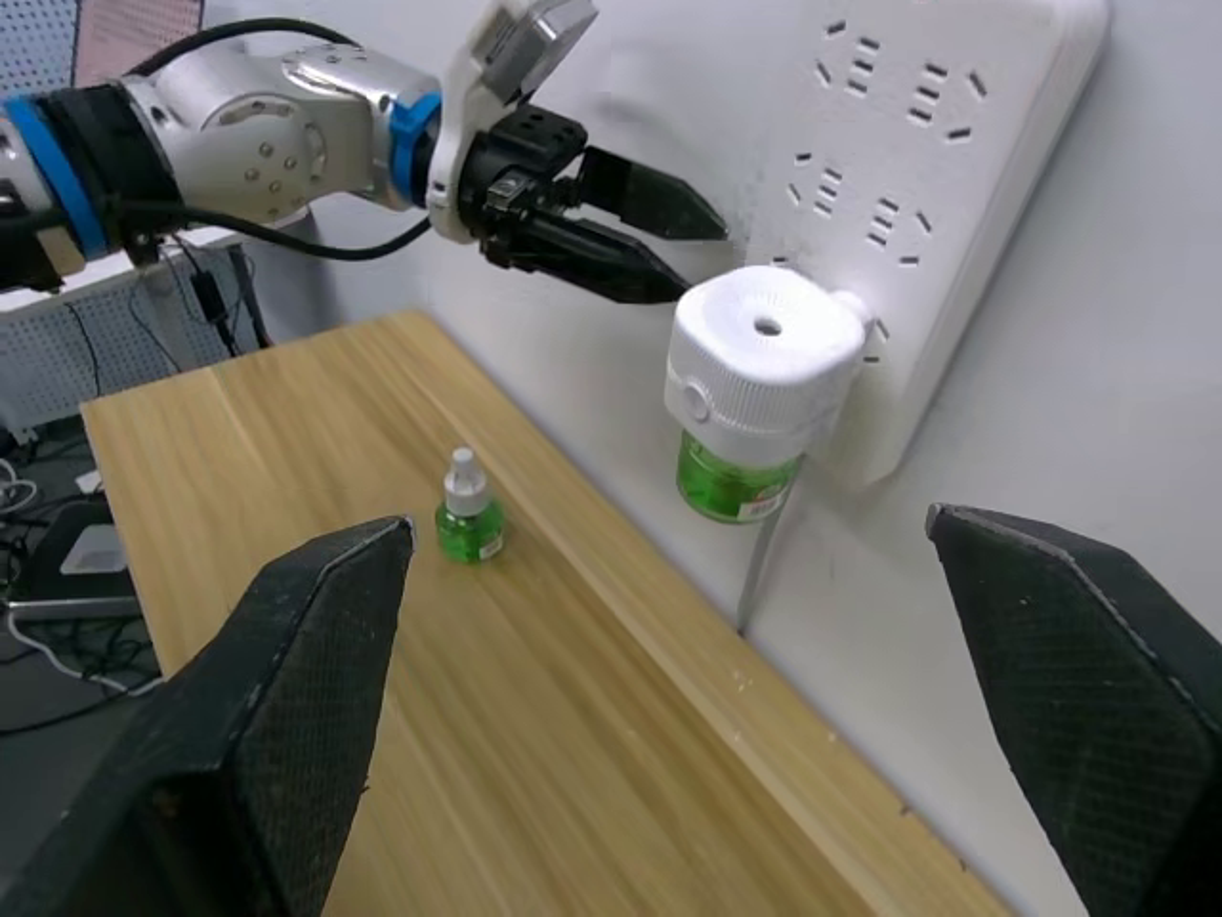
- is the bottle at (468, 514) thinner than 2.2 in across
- Yes.
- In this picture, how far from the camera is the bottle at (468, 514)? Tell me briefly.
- Relative to the camera, the bottle at (468, 514) sits at a depth of 18.2 in.
